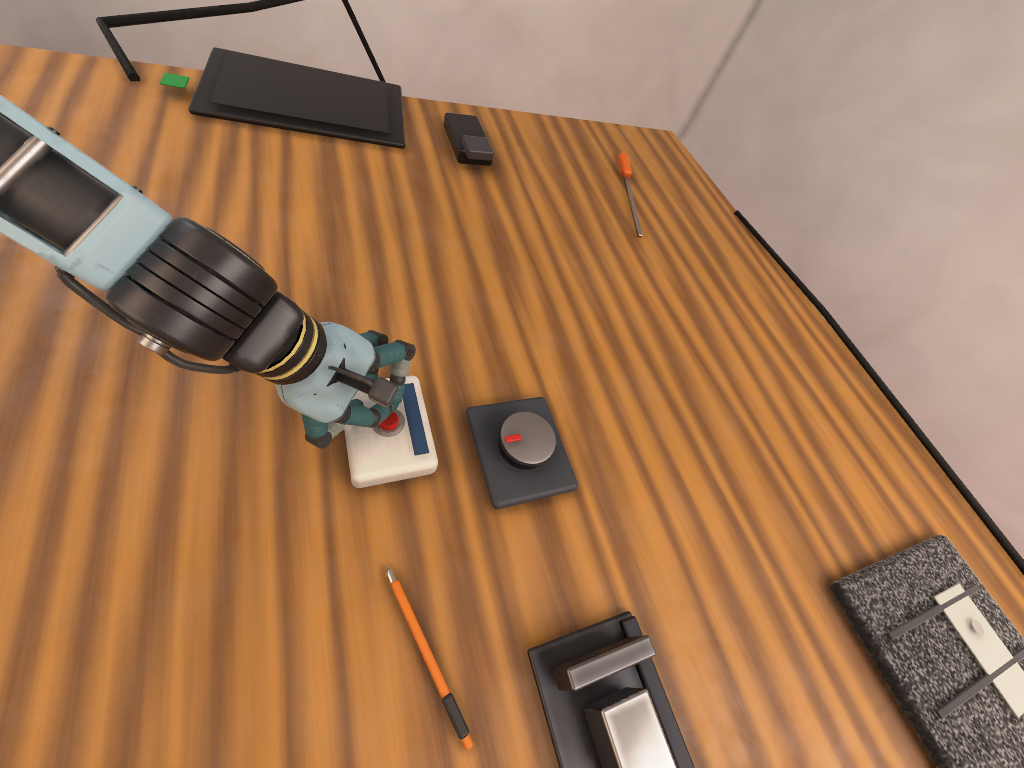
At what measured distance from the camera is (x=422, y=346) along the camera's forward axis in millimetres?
579

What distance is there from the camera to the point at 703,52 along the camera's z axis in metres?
2.32

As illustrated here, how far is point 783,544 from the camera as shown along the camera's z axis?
1.844 feet

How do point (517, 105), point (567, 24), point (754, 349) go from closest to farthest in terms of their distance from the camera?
point (754, 349), point (567, 24), point (517, 105)

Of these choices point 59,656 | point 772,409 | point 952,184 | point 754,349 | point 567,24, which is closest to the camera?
point 59,656

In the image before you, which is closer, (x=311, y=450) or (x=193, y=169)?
(x=311, y=450)

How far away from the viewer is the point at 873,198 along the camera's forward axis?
1830 millimetres

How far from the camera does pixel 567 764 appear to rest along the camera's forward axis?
1.228 ft

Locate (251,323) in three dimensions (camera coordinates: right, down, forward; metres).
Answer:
(-0.177, -0.041, 0.295)

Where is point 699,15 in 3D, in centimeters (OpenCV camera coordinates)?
(92.9, -182.6, 215.4)

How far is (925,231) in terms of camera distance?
1687 millimetres

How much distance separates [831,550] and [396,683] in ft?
1.84

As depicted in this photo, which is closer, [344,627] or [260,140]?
[344,627]

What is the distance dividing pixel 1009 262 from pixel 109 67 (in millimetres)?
2495

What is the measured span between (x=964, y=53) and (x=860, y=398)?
172.1 cm

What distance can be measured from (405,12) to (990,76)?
2.15m

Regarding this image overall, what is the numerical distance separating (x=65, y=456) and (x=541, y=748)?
0.51 m

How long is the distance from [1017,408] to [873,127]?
1213 millimetres

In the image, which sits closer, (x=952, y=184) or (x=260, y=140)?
(x=260, y=140)

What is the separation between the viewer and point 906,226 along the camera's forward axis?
1.74m

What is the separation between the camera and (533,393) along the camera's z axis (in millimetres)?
586

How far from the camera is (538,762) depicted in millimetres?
376

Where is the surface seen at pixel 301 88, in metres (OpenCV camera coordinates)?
(-0.385, -0.541, 0.795)
